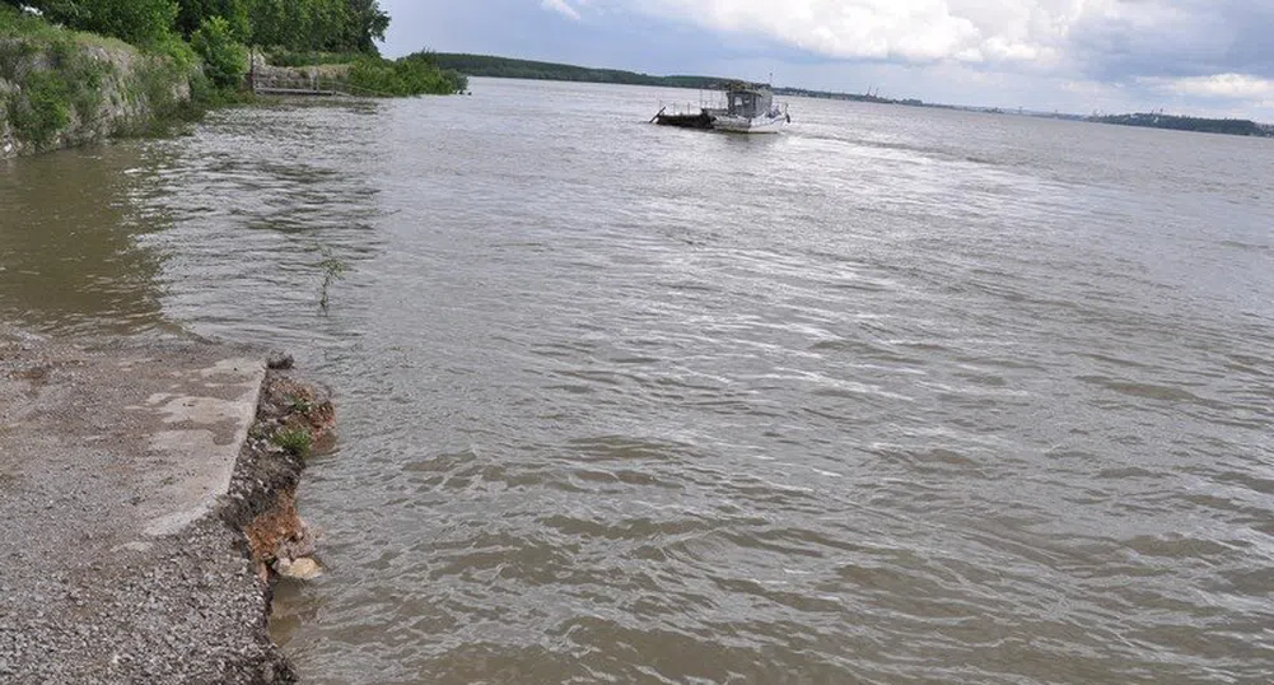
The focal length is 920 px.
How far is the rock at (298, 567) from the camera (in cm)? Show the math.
Edges: (275, 567), (322, 568)
Actual size ≈ 30.4 cm
Size in the image = √((322 - 275)² + (568 - 567)²) = 47 px
Distance = focal length · actual size / size in the image = 920 · 30.4 / 47 = 595.1 cm
